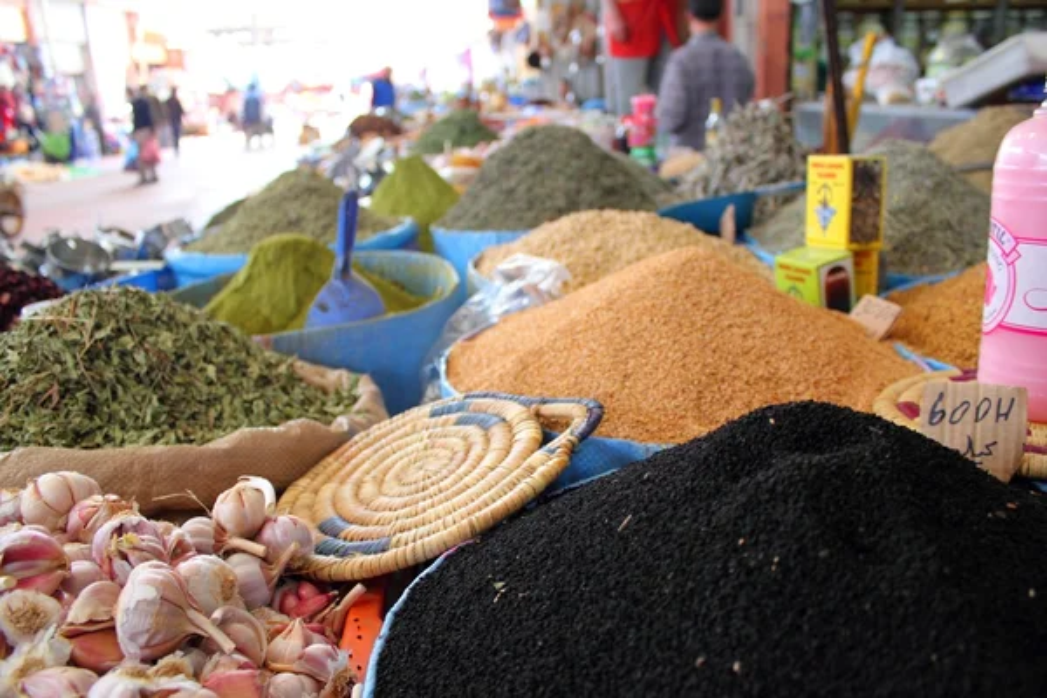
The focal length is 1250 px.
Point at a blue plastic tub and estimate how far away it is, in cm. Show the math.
Pixel: (379, 334)
Edges: (173, 295), (449, 316)
Apparent span = sqrt((449 - 173)^2 + (316 - 295)^2) = 277 px
Physical span ≈ 38.6 cm
Distance = focal length * physical span / apparent span = 1250 * 38.6 / 277 = 174.2 cm
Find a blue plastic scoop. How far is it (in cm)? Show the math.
Pixel: (344, 281)
Edges: (341, 323), (351, 192)
Apparent span = sqrt((351 - 341)^2 + (323 - 192)^2) = 131 px
Physical span ≈ 18.3 cm
Distance = focal length * physical span / apparent span = 1250 * 18.3 / 131 = 174.6 cm
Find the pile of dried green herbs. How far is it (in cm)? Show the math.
Pixel: (910, 217)
Edges: (749, 231), (988, 212)
Apparent span = sqrt((988 - 749)^2 + (231 - 212)^2) = 240 px
Physical span ≈ 38.2 cm
Distance = focal length * physical span / apparent span = 1250 * 38.2 / 240 = 199.0 cm
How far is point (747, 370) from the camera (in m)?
1.41
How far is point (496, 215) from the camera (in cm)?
222.0
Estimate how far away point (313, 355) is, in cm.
167.6
